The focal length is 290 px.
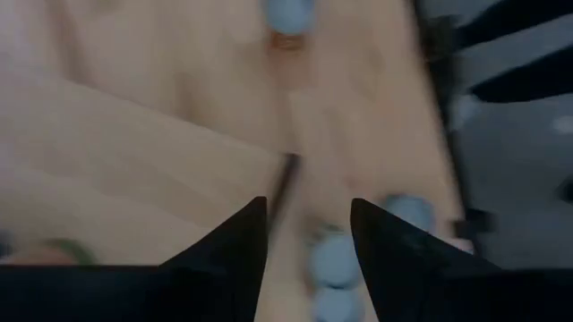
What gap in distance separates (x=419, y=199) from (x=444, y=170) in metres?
0.071

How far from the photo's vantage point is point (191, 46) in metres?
0.385

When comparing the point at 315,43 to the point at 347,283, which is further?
the point at 315,43

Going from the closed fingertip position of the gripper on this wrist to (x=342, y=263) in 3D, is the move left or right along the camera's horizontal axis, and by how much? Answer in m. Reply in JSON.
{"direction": "right", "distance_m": 0.050}

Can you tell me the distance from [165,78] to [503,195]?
1474 millimetres

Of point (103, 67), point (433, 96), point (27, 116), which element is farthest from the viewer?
point (433, 96)

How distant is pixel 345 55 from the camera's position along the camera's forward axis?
399mm

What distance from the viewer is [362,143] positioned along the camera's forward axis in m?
0.402

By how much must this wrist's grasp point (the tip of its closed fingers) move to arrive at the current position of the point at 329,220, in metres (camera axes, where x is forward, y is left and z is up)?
(0.291, -0.047, -0.060)

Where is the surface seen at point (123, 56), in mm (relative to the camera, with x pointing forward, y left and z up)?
(379, 219, 141)

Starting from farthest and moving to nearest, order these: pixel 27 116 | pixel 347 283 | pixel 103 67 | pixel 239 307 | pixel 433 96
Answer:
pixel 433 96 → pixel 103 67 → pixel 347 283 → pixel 27 116 → pixel 239 307

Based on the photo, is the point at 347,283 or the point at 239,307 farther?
the point at 347,283

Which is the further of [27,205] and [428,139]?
[428,139]

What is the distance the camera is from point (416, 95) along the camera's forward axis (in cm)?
40.7

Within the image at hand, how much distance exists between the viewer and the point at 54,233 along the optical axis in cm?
23.7

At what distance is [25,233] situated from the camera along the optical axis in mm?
236

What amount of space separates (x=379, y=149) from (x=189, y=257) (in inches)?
14.75

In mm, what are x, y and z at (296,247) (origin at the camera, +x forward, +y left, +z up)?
(399, -11, -115)

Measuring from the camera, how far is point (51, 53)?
0.374 meters

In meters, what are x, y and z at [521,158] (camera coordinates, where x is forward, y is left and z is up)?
(1.299, -1.056, 0.022)

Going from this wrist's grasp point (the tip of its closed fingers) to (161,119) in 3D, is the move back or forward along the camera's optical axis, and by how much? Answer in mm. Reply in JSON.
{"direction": "forward", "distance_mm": 133}

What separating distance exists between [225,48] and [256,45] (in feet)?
0.139

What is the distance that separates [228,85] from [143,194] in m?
0.201

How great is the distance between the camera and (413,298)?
66 millimetres

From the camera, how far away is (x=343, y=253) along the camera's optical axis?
32.1 centimetres

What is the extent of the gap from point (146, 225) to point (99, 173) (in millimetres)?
58

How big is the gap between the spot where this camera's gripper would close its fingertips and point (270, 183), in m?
0.141
